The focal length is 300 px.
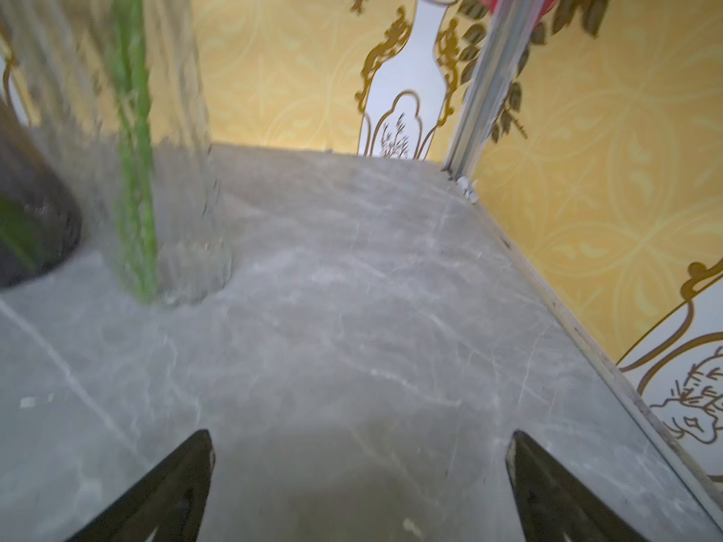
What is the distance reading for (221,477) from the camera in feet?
0.488

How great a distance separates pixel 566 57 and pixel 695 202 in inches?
8.31

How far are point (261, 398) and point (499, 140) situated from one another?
45.5 centimetres

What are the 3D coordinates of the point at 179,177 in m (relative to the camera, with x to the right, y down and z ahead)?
(-0.102, -0.049, 0.168)

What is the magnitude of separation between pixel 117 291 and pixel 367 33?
0.406m

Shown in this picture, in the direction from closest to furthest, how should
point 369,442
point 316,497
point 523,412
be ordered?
point 316,497
point 369,442
point 523,412

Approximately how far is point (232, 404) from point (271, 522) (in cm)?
5.9

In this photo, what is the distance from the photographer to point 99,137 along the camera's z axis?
14.5 centimetres

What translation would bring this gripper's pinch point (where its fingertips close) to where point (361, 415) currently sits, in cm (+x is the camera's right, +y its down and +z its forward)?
(0.1, 3.1, 8.9)

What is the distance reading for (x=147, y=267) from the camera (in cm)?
19.6

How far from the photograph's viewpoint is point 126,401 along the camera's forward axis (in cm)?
16.4

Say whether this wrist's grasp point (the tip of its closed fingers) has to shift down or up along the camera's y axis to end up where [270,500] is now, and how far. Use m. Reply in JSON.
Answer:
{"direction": "down", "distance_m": 0.053}

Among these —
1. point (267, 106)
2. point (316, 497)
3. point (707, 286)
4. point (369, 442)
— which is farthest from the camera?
point (267, 106)

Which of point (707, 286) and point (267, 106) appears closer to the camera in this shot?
point (707, 286)

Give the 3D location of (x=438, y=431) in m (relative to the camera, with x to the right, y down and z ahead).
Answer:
(0.047, 0.092, 0.187)

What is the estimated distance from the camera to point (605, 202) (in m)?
0.318

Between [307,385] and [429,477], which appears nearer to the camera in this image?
[429,477]

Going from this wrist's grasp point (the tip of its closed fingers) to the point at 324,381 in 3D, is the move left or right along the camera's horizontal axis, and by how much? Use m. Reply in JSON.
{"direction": "left", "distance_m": 0.022}

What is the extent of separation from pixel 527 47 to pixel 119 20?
0.468 m

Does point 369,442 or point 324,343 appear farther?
point 324,343

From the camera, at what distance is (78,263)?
0.219 metres

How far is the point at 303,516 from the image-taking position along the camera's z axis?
14.4 centimetres

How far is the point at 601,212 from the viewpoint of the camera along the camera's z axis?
12.65 inches

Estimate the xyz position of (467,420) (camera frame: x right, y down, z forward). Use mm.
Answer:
(68, 89, 197)

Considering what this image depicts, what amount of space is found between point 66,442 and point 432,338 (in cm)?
22.3

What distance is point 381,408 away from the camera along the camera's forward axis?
190 millimetres

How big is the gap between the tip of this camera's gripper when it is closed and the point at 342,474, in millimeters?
83
